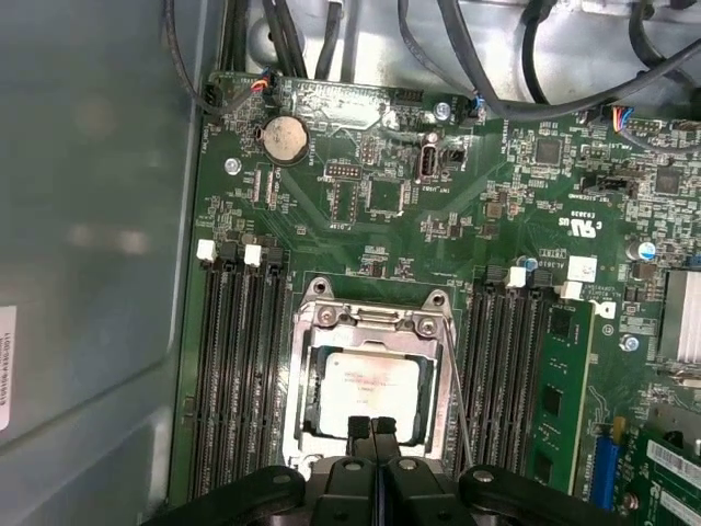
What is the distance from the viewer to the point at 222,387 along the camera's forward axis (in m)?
0.20

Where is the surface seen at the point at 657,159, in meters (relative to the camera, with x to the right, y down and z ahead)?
(0.146, -0.051, 0.202)

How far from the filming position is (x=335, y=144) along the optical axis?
20.2 centimetres

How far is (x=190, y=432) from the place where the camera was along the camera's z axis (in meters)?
0.20

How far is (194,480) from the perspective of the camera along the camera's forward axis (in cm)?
20.5

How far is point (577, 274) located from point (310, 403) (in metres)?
0.14

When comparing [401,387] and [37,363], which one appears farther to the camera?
[401,387]

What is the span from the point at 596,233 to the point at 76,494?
23.2 cm

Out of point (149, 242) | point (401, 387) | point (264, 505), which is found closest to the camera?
point (264, 505)

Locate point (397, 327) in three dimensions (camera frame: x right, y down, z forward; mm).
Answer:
(22, 27, 198)

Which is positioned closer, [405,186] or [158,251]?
[158,251]

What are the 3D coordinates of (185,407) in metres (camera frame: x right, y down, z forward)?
(-0.076, 0.066, 0.204)

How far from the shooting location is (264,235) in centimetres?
20.4

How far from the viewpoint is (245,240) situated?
20.2cm

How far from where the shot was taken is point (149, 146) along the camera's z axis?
0.16 metres

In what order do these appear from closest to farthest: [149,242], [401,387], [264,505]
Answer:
[264,505] → [149,242] → [401,387]

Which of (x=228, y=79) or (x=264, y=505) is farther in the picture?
(x=228, y=79)

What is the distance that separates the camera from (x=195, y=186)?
0.20 meters

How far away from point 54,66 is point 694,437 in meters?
0.24

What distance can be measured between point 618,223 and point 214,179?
0.626 ft

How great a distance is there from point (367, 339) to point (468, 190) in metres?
0.08

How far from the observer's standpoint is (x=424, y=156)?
0.632ft
